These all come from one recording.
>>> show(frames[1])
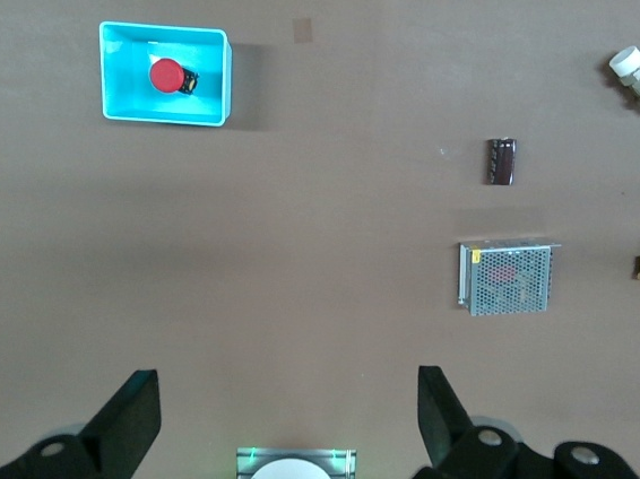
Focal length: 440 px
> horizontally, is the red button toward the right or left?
left
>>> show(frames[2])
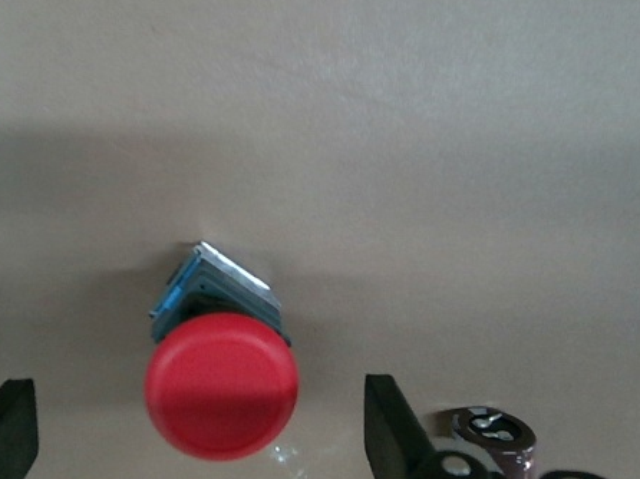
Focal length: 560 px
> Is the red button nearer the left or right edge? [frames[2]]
left
